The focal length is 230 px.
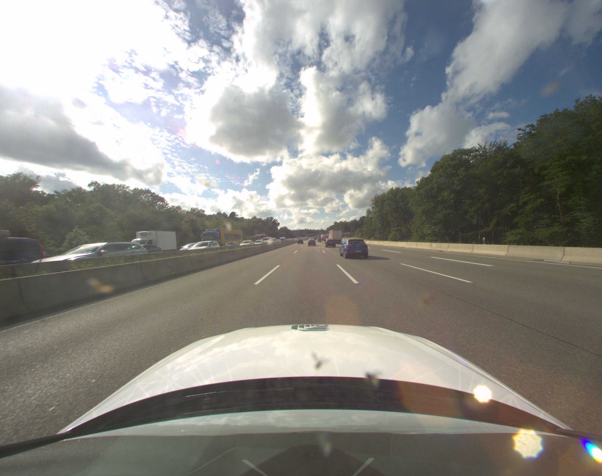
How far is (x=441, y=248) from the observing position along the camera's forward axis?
956 inches

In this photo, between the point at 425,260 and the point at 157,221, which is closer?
the point at 425,260

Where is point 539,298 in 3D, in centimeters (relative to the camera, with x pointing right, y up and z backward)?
(567, -142, -530)

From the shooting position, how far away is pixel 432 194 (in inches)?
2142

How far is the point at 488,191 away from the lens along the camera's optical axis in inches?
1774

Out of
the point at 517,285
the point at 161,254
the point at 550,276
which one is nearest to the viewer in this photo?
the point at 517,285

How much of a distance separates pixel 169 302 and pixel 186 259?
6.66 metres

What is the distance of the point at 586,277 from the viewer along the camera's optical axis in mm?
7734

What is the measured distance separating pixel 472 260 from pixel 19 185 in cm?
9979

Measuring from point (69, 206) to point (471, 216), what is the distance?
312 feet

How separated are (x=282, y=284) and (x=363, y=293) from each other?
9.04 ft

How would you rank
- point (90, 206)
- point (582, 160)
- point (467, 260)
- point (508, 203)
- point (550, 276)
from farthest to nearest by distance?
1. point (90, 206)
2. point (508, 203)
3. point (582, 160)
4. point (467, 260)
5. point (550, 276)

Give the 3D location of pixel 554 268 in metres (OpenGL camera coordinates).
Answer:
(11.28, -1.35, -9.87)

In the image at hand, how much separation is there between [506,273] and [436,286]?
14.6 ft

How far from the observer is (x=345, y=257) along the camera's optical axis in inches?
738

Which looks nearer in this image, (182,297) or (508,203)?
(182,297)

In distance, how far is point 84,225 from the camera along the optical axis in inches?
1982

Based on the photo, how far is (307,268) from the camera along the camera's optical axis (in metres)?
12.2

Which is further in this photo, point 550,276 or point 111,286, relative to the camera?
point 550,276

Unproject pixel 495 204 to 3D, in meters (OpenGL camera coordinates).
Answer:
(44.51, 7.60, -51.11)

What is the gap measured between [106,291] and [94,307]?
1765 millimetres

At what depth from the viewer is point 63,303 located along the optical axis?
5.82m

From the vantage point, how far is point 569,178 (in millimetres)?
31003
